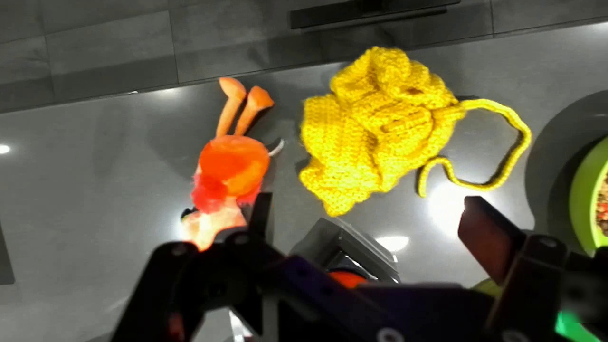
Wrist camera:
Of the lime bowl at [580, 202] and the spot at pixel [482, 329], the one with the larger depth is the lime bowl at [580, 202].
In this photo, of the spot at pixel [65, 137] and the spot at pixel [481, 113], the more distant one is the spot at pixel [65, 137].
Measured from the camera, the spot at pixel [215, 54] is 1406mm away.
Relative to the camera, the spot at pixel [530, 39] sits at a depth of 393mm.
